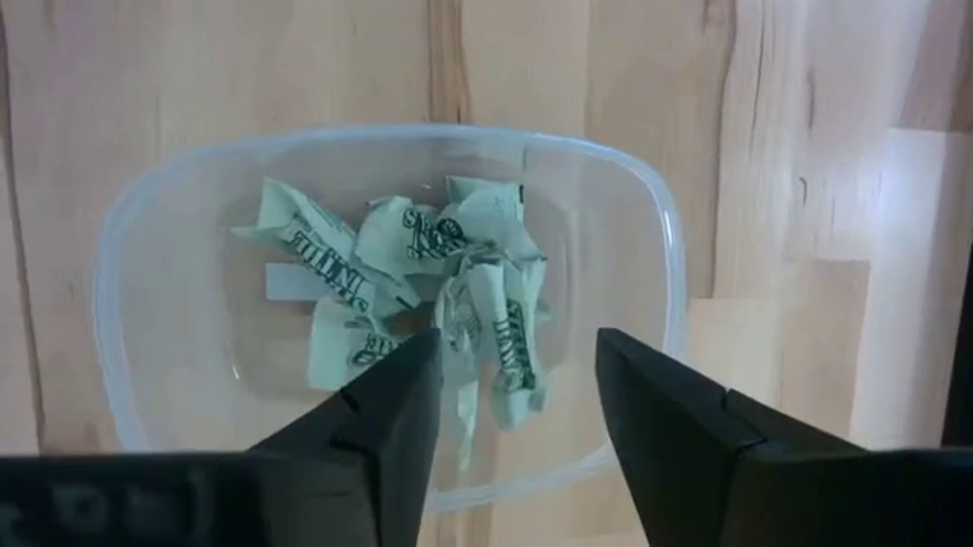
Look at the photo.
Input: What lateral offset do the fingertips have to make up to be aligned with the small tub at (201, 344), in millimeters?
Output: left by 100 millimeters
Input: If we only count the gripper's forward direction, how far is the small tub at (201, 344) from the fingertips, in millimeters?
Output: 43 millimeters
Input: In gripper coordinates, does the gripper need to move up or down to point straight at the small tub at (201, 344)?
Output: down
